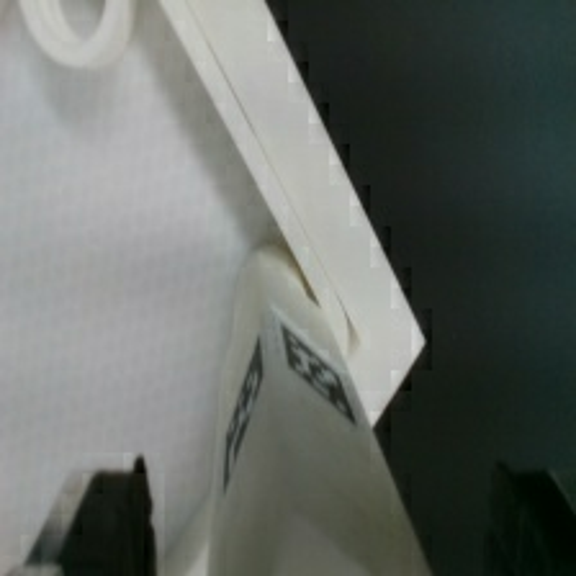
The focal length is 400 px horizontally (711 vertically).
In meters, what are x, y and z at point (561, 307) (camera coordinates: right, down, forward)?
(0.135, 0.007, 0.204)

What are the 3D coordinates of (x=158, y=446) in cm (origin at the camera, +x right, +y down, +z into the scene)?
(-6.0, 4.1, 18.3)

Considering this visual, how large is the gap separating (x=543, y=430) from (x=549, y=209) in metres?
0.066

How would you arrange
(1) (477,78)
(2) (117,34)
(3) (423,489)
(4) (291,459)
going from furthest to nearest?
1. (3) (423,489)
2. (1) (477,78)
3. (2) (117,34)
4. (4) (291,459)

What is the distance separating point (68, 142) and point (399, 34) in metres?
0.139

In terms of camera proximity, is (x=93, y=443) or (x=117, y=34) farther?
(x=93, y=443)

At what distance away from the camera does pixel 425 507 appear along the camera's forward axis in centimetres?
21.1

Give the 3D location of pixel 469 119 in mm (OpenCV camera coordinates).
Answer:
(80, -42, 185)

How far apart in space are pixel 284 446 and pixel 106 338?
0.430 feet

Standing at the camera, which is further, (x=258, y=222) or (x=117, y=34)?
(x=258, y=222)

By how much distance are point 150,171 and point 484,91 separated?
148mm

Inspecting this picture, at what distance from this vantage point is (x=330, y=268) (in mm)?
157

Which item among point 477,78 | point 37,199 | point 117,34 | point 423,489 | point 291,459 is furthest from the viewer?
point 423,489

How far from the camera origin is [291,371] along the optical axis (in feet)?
0.307

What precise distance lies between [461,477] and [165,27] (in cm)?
18.4

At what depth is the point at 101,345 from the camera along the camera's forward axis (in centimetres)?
17.4

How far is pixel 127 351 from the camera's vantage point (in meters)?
0.176

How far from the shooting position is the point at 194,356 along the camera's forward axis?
0.589 ft

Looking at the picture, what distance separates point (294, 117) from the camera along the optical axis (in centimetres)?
14.6

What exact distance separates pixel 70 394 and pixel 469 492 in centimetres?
19.4

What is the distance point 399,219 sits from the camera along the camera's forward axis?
18.7 cm

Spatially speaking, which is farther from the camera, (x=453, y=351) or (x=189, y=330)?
(x=453, y=351)

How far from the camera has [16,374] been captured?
0.172 metres
